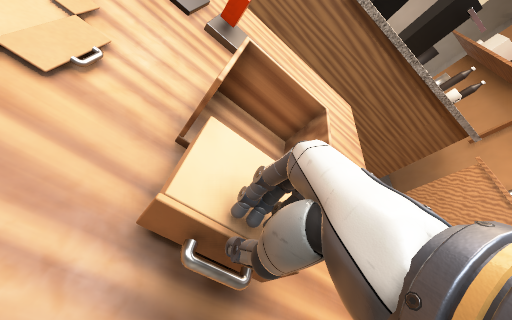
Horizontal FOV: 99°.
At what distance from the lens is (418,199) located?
219.8 centimetres

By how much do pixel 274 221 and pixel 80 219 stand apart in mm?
188

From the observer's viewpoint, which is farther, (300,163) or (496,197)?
(496,197)

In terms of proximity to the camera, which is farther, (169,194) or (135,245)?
(135,245)

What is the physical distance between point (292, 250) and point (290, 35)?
1943mm

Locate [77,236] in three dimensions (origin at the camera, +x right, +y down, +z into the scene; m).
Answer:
(-0.152, 0.065, 0.189)

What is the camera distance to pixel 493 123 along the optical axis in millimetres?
2521

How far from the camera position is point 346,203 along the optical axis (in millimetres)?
83

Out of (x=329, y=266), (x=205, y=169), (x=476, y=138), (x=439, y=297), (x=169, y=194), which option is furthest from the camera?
(x=476, y=138)

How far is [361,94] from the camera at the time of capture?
76.75 inches

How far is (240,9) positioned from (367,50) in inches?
62.03

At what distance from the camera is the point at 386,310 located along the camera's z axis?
6.1cm

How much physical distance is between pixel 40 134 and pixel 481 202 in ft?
8.48

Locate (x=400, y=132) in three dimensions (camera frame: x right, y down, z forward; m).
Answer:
(1.389, -0.264, 2.131)

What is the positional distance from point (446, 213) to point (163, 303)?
2.49 meters

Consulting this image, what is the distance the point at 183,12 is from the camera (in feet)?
1.62

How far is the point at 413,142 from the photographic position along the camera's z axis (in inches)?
85.77

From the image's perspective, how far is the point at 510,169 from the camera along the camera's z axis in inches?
85.48

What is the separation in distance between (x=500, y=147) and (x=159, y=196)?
11.259 ft

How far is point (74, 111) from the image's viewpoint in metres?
0.24

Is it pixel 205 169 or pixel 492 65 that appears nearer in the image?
pixel 205 169

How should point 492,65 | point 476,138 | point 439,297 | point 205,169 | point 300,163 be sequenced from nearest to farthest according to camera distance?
point 439,297
point 300,163
point 205,169
point 476,138
point 492,65

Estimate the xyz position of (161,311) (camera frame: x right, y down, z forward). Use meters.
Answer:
(-0.084, 0.135, 0.198)
